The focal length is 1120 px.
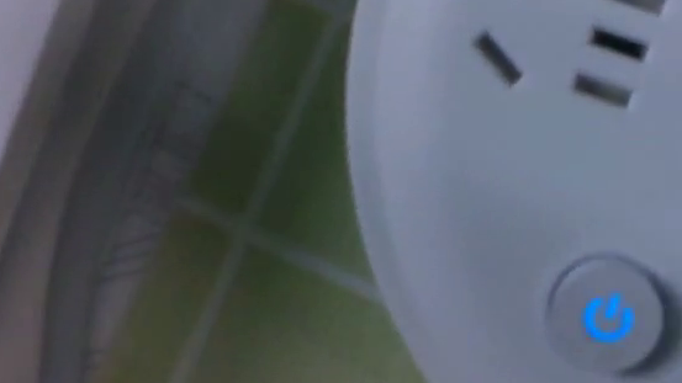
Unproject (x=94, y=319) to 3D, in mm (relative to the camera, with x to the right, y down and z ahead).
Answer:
(-40, 21, 192)

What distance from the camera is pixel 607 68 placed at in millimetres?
146

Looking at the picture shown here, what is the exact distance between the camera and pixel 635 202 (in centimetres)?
15.0

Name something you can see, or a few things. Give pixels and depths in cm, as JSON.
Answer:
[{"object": "blue-lit power button", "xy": [609, 319], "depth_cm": 15.2}]

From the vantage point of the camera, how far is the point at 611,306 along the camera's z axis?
5.97 inches

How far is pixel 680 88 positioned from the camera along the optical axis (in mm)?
145

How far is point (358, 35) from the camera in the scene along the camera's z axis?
153 millimetres

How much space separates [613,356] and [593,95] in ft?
0.12

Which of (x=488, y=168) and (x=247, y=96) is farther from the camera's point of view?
(x=247, y=96)

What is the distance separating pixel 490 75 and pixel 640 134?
2.2 centimetres

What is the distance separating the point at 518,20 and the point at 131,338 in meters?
0.09

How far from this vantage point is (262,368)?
0.19 meters

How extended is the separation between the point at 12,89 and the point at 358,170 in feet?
0.15

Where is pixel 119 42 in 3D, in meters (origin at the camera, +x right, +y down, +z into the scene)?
(-0.032, -0.022, 0.172)

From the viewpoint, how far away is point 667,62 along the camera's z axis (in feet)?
0.47

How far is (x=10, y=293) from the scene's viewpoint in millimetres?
188

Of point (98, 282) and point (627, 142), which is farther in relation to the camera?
point (98, 282)
